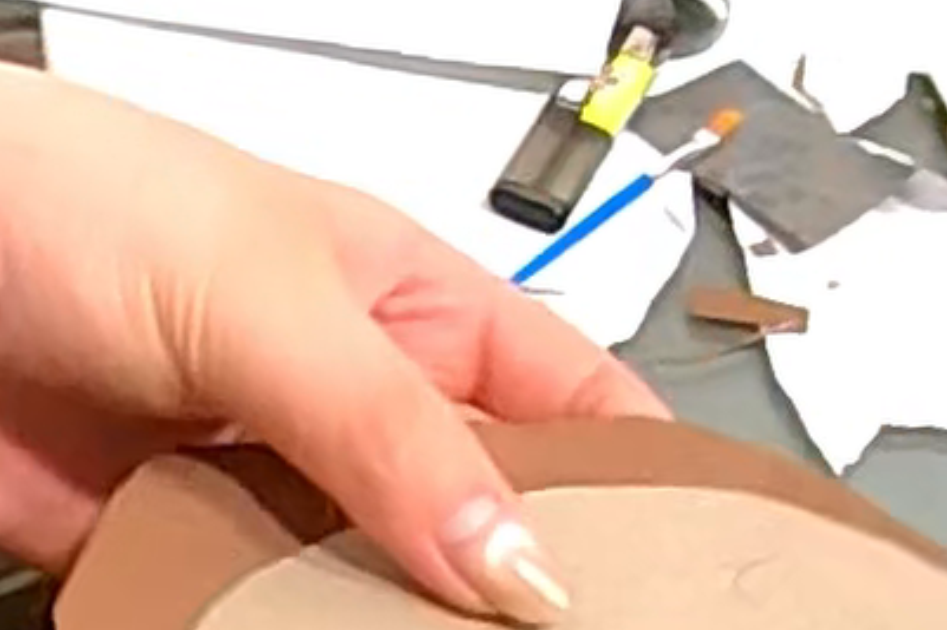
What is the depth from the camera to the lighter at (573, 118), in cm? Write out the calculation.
Edge pixels: (639, 27), (517, 226)
Real size across the line of sight ≈ 6.5 cm
Size in pixels = sqrt((639 - 517)^2 + (226 - 27)^2) = 233 px
Focal length ≈ 1660 px
Distance from the camera = focal length * real size / size in pixels = 1660 * 6.5 / 233 = 46.3 cm
